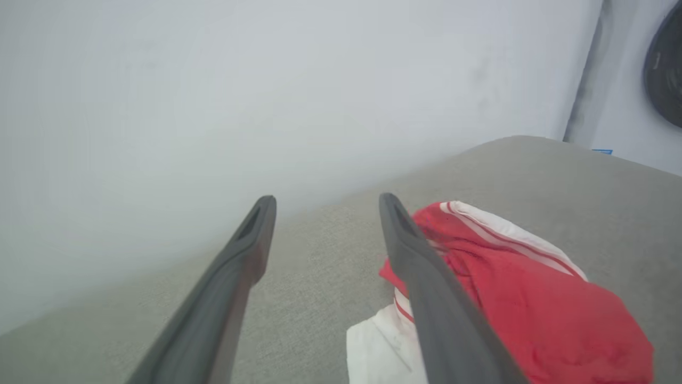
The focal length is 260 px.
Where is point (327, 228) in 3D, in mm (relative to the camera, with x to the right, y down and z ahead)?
(-20, 68, 392)

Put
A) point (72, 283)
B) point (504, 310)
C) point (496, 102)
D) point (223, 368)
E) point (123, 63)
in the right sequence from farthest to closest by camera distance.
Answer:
point (496, 102) → point (72, 283) → point (123, 63) → point (504, 310) → point (223, 368)

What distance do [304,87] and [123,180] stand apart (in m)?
0.364

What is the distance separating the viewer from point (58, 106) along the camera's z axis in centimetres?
36.2

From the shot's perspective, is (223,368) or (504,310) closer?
(223,368)

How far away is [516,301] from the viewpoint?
18.7 cm

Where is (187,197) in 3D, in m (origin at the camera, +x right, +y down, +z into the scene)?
(-0.294, 0.028, 0.493)

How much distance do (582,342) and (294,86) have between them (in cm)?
51.2

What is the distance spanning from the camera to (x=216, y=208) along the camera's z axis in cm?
52.5

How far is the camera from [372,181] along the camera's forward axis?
0.670 m

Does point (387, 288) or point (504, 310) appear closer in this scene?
point (504, 310)

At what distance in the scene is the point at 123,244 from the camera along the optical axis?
0.475m

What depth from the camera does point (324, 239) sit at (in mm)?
369

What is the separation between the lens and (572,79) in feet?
2.960

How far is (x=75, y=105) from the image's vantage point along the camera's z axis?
37.2 cm

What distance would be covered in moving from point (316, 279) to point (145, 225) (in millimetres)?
385

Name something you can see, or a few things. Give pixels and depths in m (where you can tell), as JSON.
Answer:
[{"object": "white appliance", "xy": [666, 70]}, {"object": "garment", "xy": [533, 304], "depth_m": 0.179}]

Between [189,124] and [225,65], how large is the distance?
0.391 ft
